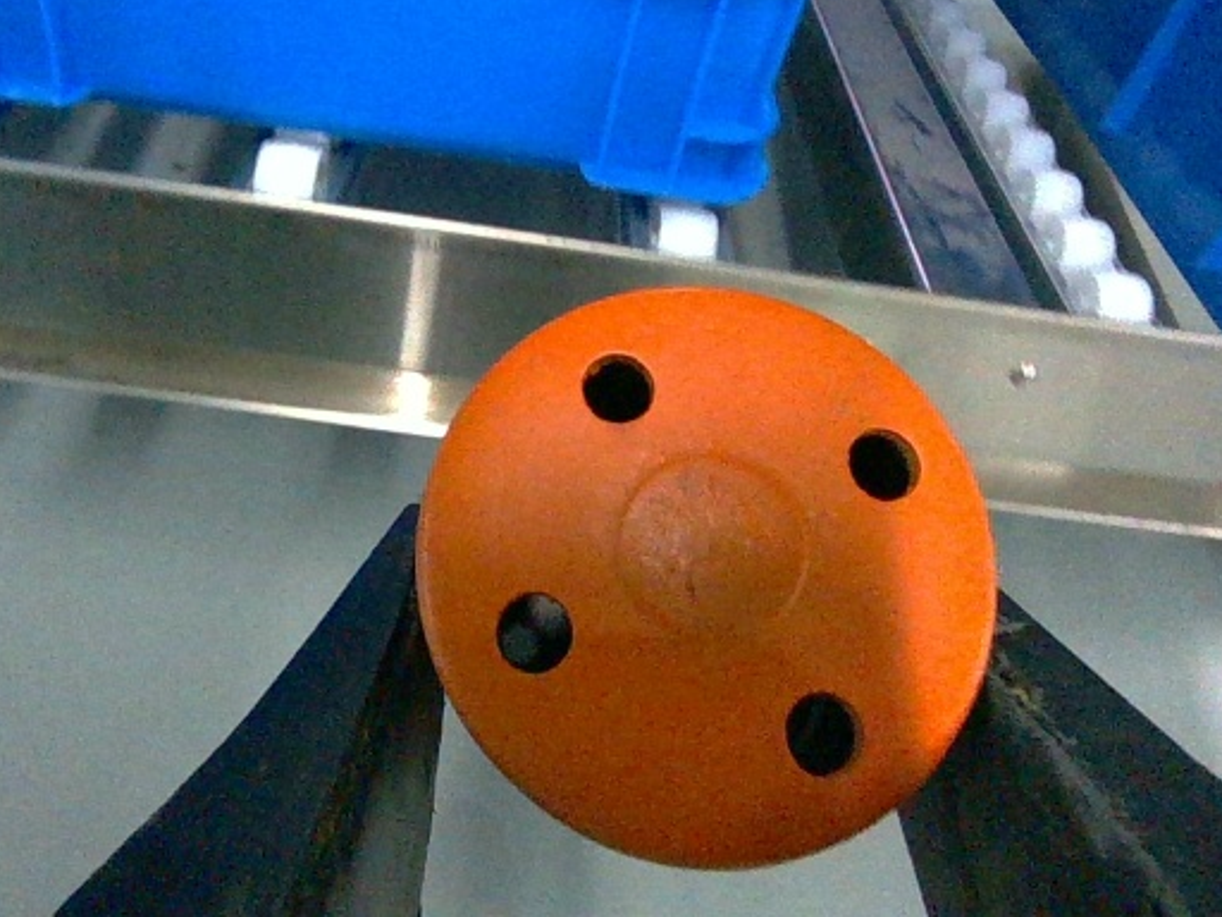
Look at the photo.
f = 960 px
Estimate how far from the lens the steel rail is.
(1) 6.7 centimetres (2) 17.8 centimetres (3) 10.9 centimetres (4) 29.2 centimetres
4
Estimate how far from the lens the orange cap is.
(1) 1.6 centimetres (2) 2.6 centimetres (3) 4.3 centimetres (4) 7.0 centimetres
4
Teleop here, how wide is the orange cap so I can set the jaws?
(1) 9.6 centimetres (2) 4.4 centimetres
2
